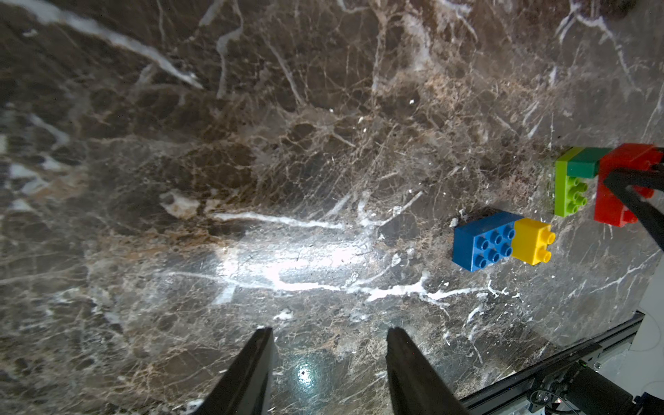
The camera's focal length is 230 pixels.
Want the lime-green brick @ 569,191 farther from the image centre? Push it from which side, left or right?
left
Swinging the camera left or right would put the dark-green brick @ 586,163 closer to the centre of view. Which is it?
right
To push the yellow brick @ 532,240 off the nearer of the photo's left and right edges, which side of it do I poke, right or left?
left
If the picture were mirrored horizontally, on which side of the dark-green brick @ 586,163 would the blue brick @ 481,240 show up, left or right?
right
